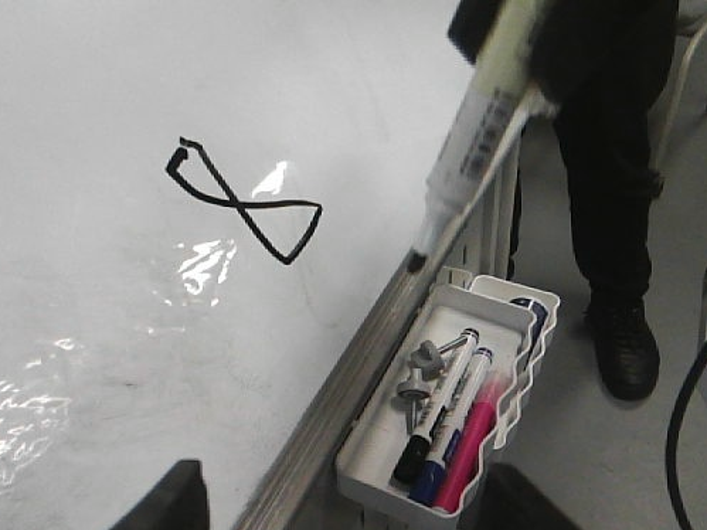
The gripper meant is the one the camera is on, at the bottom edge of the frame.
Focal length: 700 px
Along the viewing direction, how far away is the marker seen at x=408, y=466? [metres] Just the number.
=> 0.466
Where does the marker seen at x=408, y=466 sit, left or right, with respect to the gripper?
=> right
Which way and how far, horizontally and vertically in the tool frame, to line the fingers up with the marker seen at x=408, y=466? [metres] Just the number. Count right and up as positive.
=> [0.049, -0.188]
